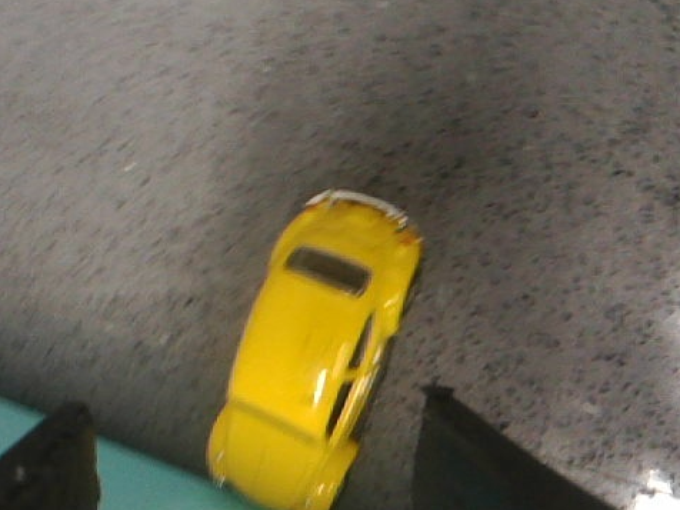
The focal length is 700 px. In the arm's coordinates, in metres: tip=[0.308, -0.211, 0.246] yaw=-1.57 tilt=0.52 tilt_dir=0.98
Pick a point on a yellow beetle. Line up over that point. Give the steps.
Yellow beetle: pixel (329, 305)
Spot straight below the gripper: (404, 365)
Offset right in the image ≈ -0.016 m
Offset up in the image ≈ 0.021 m
Image right, in the arm's axes = (cos(yaw), sin(yaw)) = (cos(-1.57), sin(-1.57)) = (0.001, -1.000)
Image up, in the arm's axes = (-sin(yaw), cos(yaw)) = (1.000, 0.001)
Move = offset right × image right + offset up × image up = -0.016 × (0.001, -1.000) + 0.021 × (1.000, 0.001) = (0.021, 0.016) m
New position = tip + move = (0.308, -0.211) + (0.021, 0.016) = (0.329, -0.195) m
Length of the move = √(0.021² + 0.016²) = 0.026 m
Lined up before the move (within 0.02 m)? 0.026 ≥ 0.02, so no
